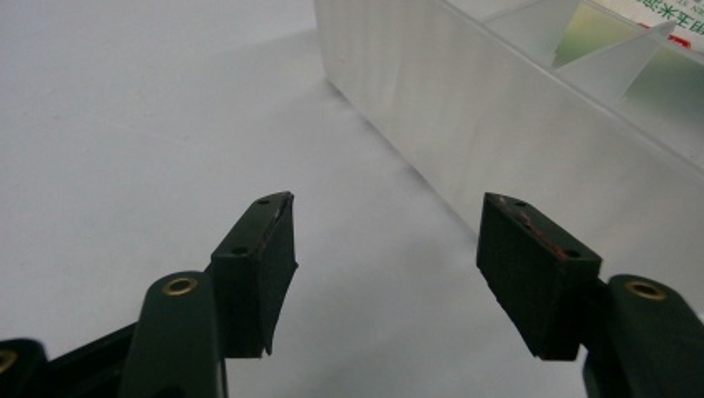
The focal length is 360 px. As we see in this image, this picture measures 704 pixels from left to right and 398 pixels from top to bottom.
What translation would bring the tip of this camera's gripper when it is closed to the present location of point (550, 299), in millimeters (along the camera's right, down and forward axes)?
(29, 14, -41)

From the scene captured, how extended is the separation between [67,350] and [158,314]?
0.11 metres

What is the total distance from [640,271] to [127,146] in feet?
0.77

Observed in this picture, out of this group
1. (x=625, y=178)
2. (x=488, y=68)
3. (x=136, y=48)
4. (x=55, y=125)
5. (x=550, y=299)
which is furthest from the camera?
(x=136, y=48)

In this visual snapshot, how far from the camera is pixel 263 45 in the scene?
0.26 meters

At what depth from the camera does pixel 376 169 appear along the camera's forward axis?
0.19 metres

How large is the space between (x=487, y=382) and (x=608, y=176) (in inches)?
3.39

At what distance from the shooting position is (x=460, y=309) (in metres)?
0.15

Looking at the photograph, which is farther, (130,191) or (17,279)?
(130,191)

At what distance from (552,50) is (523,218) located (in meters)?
0.19

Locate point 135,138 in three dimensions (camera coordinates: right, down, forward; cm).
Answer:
(-12.2, -3.4, 20.3)

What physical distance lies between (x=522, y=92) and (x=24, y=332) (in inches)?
8.00

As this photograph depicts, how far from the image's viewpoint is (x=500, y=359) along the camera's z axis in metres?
0.14

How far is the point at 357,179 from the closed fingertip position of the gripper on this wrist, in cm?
8.0

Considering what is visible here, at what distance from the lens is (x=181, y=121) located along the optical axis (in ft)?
0.69

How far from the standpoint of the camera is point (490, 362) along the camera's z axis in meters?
0.14

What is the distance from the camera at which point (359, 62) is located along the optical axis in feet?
0.61

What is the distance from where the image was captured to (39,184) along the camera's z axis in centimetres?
18.2

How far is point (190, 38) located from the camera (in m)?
0.26

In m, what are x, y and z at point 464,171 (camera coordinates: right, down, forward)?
(0.049, -0.011, 0.154)

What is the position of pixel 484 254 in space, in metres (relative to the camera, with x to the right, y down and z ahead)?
(0.038, 0.016, 0.102)

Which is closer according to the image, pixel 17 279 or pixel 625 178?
pixel 625 178

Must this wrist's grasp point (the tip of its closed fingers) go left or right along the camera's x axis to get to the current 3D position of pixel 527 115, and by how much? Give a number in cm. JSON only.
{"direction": "right", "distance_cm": 4.5}

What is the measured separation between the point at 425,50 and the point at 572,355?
11.4 centimetres

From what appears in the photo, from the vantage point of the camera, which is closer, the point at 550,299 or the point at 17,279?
the point at 550,299

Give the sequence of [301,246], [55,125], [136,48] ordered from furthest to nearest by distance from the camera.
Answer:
1. [136,48]
2. [55,125]
3. [301,246]

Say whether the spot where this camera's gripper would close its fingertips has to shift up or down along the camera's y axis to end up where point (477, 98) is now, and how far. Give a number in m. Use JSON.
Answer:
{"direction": "up", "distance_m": 0.043}
